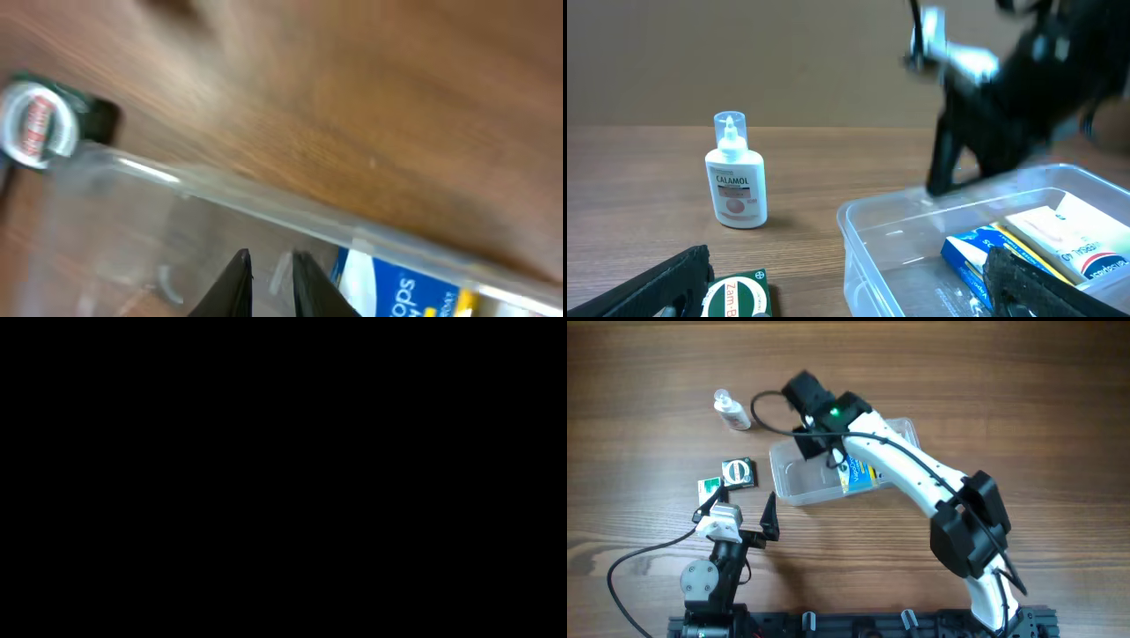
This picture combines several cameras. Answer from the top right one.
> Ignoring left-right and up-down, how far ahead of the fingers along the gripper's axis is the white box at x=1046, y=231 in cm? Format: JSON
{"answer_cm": 18.4}
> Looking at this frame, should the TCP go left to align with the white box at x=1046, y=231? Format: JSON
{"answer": false}
